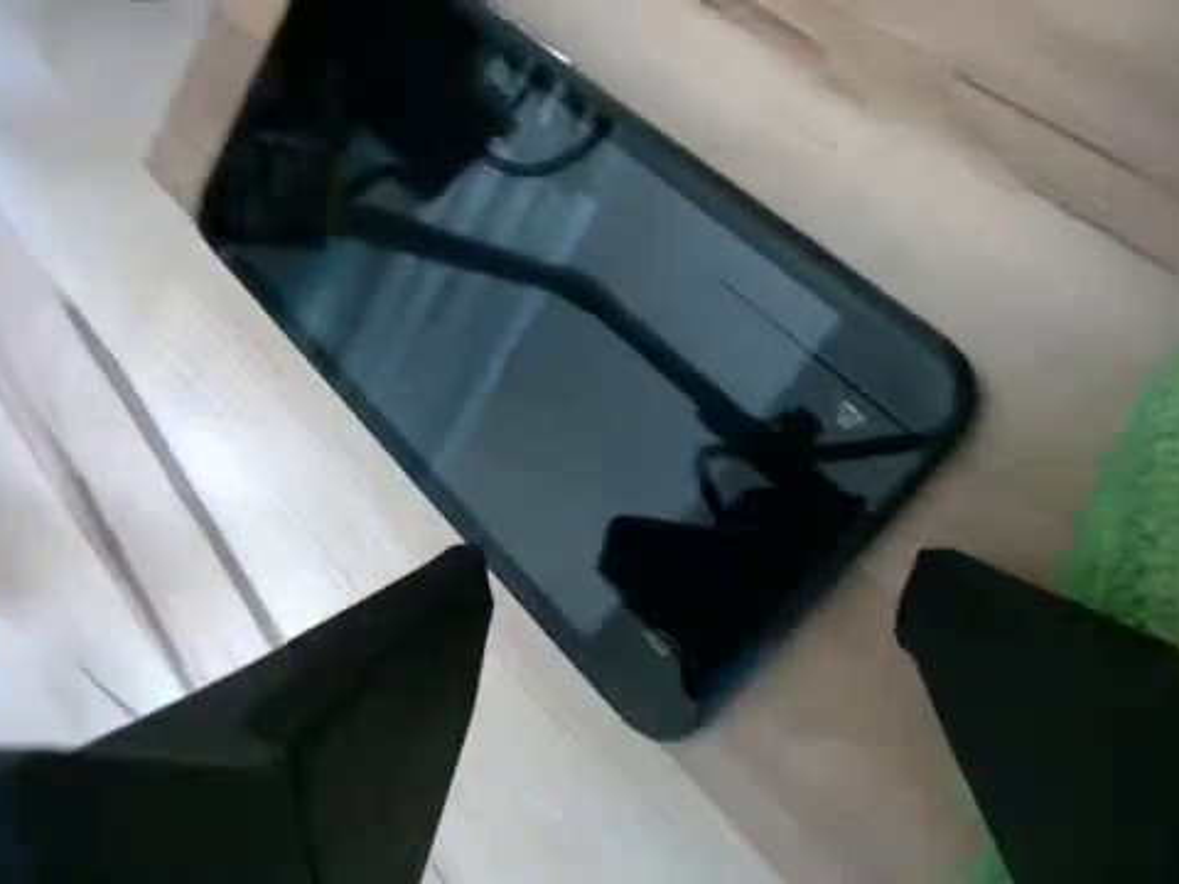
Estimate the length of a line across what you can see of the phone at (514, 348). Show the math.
True size ≈ 7.6 cm
Edge pixels: (404, 470), (690, 155)
Size in pixels = √((690 − 404)² + (470 − 155)²) = 425 px
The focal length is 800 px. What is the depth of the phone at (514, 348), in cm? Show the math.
Depth = focal length × true size / size in pixels = 800 × 7.6 / 425 = 14.3 cm
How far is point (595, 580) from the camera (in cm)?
13.1
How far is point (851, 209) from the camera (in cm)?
11.2
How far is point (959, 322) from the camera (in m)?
0.105
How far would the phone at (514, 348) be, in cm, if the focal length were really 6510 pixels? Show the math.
Depth = focal length × true size / size in pixels = 6510 × 7.6 / 425 = 116.4 cm
